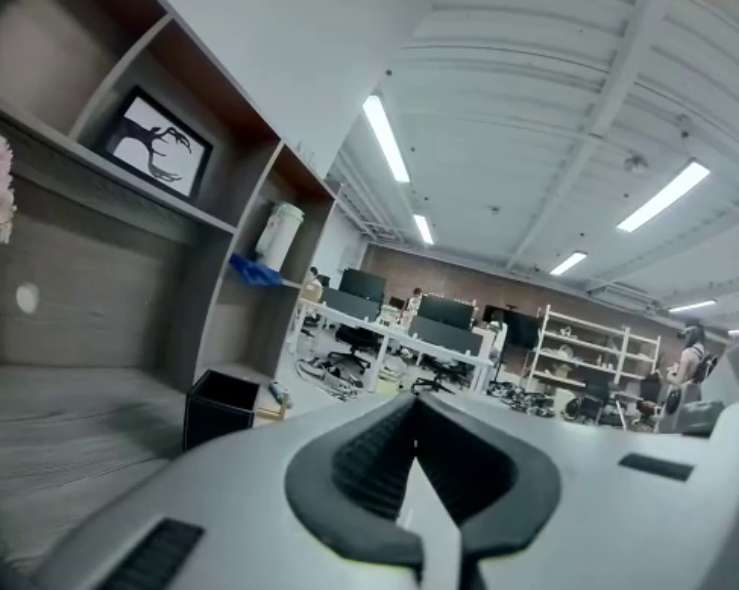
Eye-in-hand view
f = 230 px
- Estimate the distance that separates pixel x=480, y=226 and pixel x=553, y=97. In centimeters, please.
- Straight line: 263 centimeters.
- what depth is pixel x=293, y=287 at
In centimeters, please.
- Close to 64 centimeters.
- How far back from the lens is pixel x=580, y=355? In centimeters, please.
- 342 centimeters.
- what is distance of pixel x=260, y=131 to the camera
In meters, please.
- About 0.39 meters from the camera.
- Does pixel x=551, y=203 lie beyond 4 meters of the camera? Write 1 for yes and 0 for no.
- 0
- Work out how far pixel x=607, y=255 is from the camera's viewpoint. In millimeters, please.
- Looks like 2537 millimeters.
